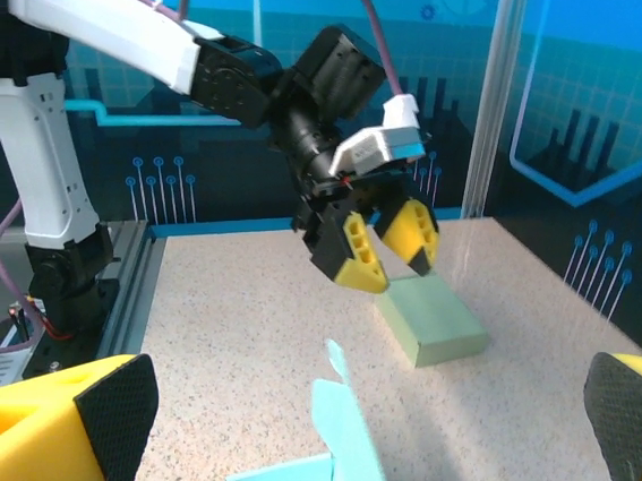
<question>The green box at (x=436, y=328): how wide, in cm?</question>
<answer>11.4 centimeters</answer>
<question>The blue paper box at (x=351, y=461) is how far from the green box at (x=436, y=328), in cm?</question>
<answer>26.8 centimeters</answer>
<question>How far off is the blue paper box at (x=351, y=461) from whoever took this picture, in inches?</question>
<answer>14.3 inches</answer>
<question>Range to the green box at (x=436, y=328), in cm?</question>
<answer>60.5 centimeters</answer>
